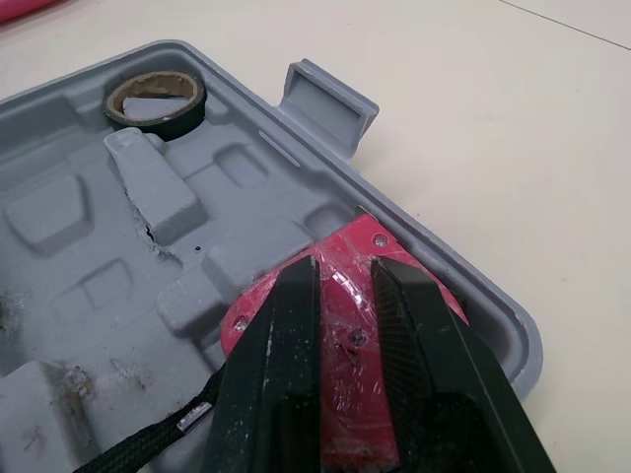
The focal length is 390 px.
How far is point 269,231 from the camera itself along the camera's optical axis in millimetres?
123

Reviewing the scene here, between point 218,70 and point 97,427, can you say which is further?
point 218,70

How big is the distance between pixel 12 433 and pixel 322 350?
0.077 metres

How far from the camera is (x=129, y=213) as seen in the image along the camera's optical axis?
0.138 meters

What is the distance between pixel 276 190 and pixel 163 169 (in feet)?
0.138

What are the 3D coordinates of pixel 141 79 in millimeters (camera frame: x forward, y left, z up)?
(171, 80, 72)

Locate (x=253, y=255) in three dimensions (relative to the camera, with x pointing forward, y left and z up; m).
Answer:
(0.117, 0.019, -0.005)

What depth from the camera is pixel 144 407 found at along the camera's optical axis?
99mm

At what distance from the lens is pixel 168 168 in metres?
0.139

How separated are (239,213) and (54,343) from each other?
0.067 meters

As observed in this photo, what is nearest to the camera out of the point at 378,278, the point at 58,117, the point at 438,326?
the point at 438,326

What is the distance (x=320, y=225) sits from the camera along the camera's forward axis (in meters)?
0.130

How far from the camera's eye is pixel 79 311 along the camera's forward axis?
0.384ft

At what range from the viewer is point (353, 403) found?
83 millimetres

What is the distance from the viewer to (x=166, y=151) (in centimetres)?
15.3

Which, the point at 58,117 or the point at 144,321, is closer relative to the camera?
the point at 144,321

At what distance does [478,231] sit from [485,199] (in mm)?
16

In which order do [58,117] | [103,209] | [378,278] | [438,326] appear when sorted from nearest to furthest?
1. [438,326]
2. [378,278]
3. [103,209]
4. [58,117]

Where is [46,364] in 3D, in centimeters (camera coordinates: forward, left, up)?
(10.0, 7.1, -3.3)

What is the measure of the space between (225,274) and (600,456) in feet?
0.365

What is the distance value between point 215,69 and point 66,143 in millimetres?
70

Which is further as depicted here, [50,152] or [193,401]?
[50,152]

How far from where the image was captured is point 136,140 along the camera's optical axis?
14.6 centimetres
